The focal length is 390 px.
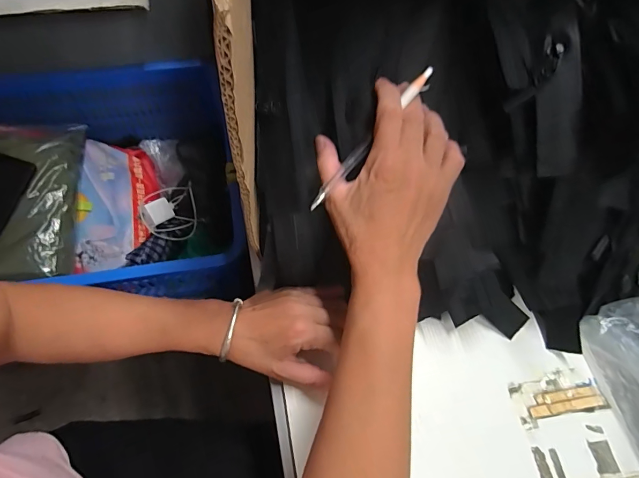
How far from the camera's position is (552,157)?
32.0 cm

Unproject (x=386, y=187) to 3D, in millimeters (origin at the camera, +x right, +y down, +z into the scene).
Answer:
(50, -40, 299)

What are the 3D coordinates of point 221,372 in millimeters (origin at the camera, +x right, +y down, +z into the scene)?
(-179, 242, 701)

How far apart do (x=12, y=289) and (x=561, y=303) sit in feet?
1.683

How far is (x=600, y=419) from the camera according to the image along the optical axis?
1.268 ft

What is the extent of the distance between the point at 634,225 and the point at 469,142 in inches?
6.44

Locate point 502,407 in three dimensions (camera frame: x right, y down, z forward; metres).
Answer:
(0.173, 0.160, 0.382)

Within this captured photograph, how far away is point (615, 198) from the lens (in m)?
0.333

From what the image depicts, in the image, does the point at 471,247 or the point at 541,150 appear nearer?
the point at 541,150

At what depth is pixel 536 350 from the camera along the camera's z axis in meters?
0.408

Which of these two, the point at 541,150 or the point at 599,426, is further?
the point at 599,426

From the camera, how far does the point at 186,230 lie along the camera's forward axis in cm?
75.3

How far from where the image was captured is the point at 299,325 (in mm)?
337

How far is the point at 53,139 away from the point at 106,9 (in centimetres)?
28.6

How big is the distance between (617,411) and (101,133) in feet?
3.123

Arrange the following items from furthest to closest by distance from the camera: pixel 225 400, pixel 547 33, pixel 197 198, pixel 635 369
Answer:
1. pixel 197 198
2. pixel 225 400
3. pixel 635 369
4. pixel 547 33

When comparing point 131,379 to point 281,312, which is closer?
point 281,312

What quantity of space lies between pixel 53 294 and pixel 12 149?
503mm

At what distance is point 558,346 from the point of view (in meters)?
0.404

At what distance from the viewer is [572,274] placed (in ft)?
1.192

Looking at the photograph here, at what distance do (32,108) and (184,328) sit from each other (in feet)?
2.118

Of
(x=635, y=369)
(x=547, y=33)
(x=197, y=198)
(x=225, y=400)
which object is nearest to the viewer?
(x=547, y=33)

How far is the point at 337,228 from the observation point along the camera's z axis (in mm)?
319
